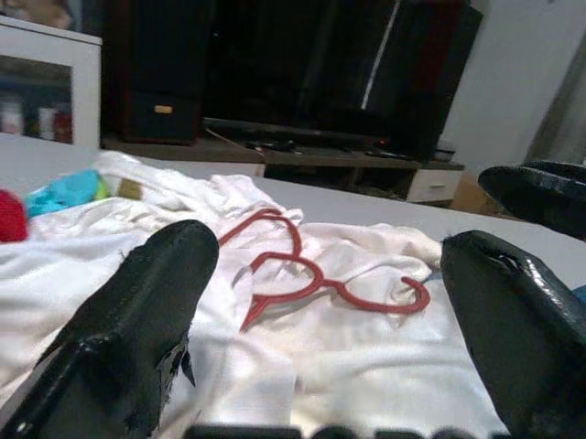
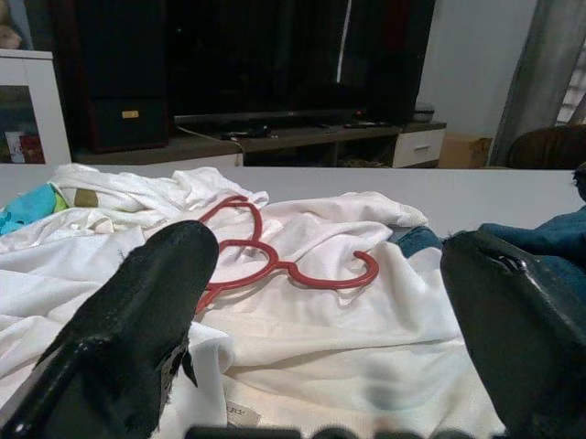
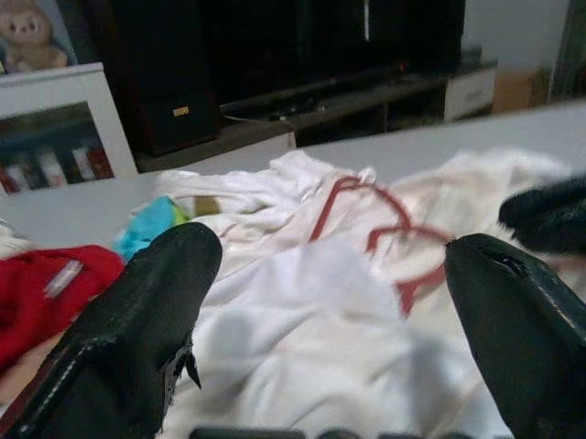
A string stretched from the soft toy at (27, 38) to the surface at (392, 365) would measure one hundred forty-two centimetres.
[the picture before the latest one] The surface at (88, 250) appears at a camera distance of twenty-three centimetres.
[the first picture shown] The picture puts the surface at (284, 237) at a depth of forty-two centimetres.
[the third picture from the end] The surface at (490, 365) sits eight centimetres from the camera.
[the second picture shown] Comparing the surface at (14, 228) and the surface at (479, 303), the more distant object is the surface at (14, 228).
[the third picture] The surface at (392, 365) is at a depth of sixteen centimetres.
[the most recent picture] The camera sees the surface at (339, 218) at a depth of thirty-seven centimetres.
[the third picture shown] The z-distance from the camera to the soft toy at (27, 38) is one hundred twelve centimetres.
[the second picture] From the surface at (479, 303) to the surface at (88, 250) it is twenty-two centimetres.
